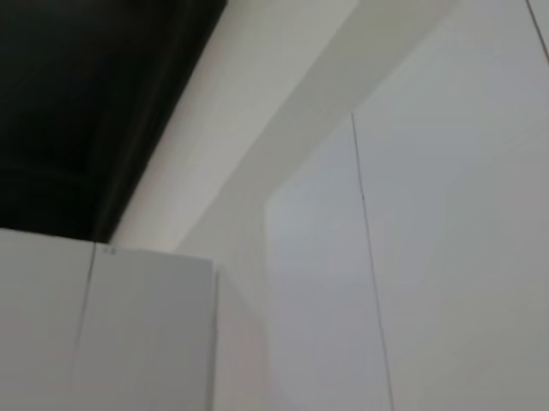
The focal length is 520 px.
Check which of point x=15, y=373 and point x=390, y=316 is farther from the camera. Probably point x=15, y=373.
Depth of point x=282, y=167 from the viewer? Looks like 119.0 centimetres.
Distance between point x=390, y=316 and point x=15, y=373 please About 86.0 centimetres apart.
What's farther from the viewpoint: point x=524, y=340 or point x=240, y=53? Point x=240, y=53 is the farther one.
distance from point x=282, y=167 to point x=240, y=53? ~61.7 centimetres
